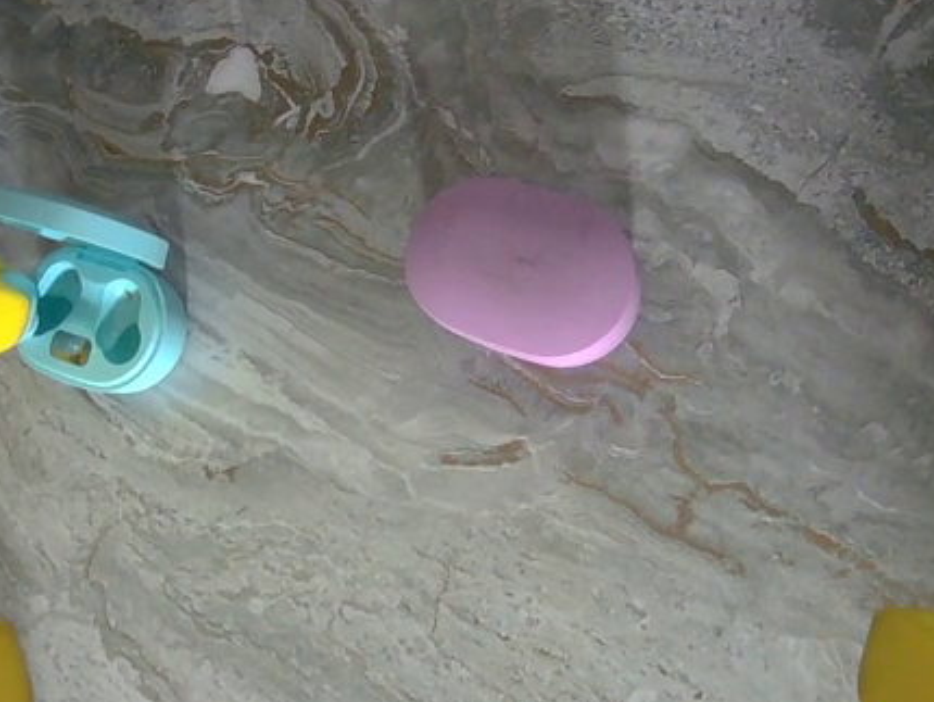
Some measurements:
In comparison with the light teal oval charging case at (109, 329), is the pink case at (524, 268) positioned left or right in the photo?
right
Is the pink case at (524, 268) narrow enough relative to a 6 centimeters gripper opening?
yes
